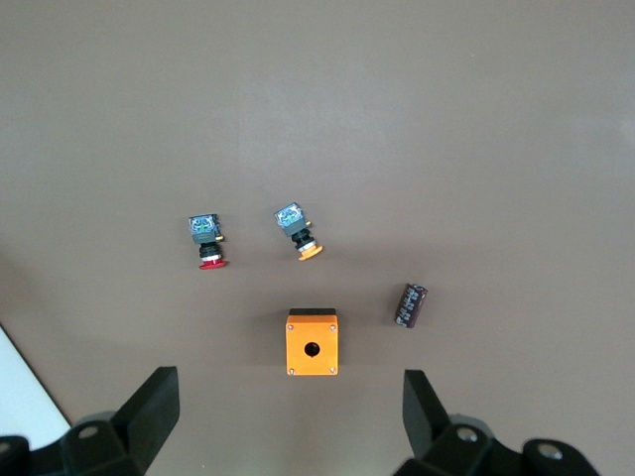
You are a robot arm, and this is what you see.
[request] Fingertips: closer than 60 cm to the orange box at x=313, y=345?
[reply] yes
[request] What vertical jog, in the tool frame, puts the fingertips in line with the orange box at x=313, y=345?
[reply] 14.3 cm down
